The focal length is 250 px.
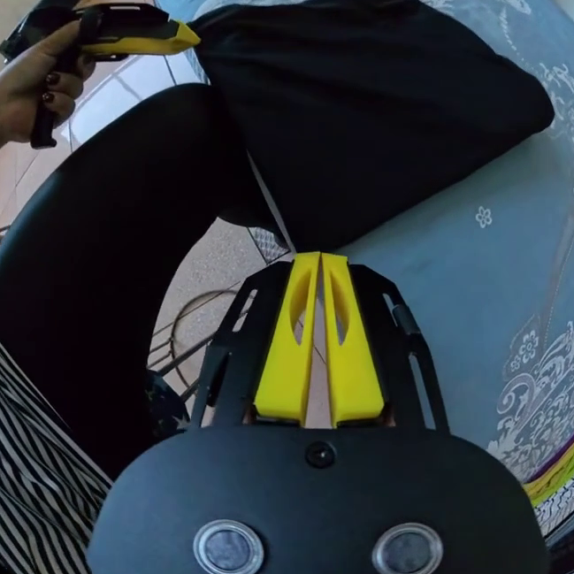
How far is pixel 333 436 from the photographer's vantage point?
0.050 m

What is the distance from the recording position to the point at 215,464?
47mm

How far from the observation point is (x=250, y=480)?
0.145ft

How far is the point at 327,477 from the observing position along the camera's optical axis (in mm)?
43

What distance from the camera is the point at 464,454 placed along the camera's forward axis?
1.61 inches

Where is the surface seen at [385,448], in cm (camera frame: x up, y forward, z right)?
(-3.6, 4.6, 2.0)

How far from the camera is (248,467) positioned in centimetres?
4.6

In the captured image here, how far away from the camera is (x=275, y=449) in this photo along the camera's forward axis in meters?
0.049

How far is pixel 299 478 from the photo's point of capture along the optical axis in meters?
0.044

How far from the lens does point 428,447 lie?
0.144 feet
